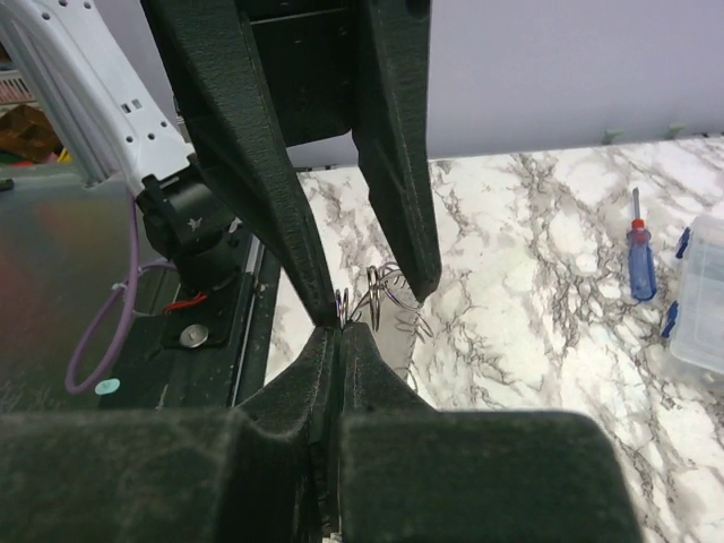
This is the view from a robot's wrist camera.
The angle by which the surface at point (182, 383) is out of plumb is 90°.
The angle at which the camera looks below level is 44°.
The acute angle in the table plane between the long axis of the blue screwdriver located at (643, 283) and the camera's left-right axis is 71°.
